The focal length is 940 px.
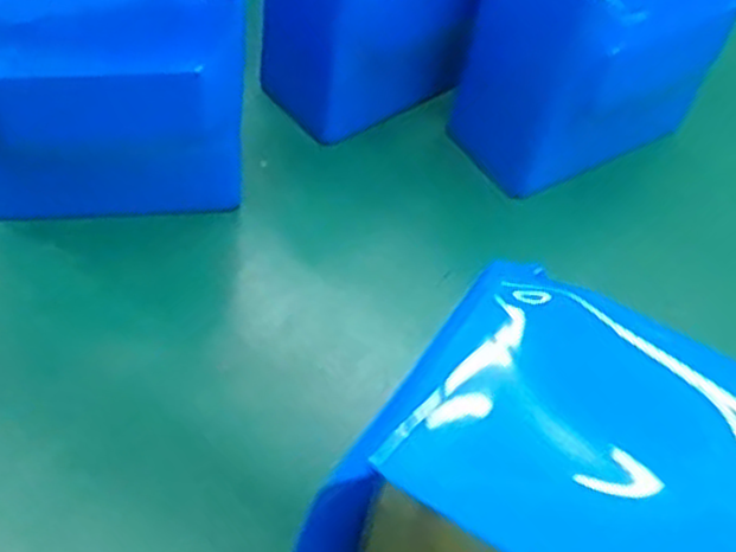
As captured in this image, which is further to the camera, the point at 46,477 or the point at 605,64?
the point at 605,64

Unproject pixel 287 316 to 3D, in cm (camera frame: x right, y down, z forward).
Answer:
(-4.3, 2.2, 50.1)

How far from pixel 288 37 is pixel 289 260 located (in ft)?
0.458

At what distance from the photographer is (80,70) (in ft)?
1.430

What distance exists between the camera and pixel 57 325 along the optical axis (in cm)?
47.7

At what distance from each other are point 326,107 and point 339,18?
58mm

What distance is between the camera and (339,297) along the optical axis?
20.34 inches

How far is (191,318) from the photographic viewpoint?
0.493 m

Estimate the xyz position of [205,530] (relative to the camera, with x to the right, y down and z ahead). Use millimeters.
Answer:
(-73, 115, 417)

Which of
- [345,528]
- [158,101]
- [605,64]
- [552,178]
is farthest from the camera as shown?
[552,178]

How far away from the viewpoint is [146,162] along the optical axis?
482mm

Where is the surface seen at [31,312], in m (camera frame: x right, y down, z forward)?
(-0.174, 0.019, 0.480)

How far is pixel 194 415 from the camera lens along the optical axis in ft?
1.493

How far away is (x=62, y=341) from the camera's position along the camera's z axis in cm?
47.1

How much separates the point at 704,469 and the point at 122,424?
26.9cm

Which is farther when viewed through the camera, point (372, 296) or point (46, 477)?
point (372, 296)

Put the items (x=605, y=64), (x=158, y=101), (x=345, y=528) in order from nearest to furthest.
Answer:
(x=345, y=528)
(x=158, y=101)
(x=605, y=64)

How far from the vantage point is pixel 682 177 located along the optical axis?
588 millimetres

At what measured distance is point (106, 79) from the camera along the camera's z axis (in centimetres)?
44.2

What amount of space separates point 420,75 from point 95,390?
0.272 m

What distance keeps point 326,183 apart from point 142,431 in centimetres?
19.9

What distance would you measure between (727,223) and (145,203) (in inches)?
13.50

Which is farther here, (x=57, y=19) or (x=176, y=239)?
(x=176, y=239)
